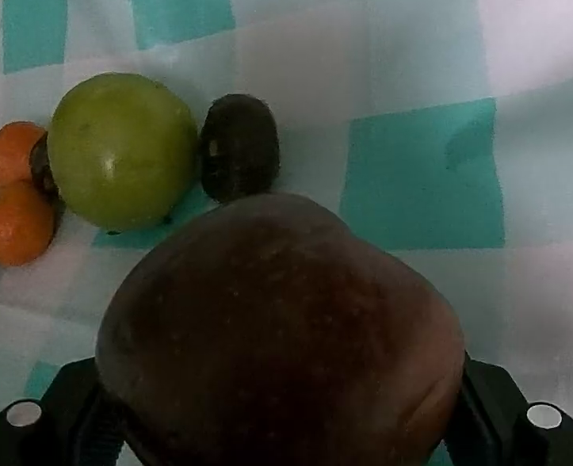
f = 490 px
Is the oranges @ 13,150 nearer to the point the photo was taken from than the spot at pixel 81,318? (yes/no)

No

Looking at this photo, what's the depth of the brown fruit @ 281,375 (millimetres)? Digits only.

73

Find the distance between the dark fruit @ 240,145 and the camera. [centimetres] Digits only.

17.2

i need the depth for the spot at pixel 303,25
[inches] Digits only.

7.8

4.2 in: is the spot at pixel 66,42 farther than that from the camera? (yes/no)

Yes

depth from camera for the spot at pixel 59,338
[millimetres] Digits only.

177

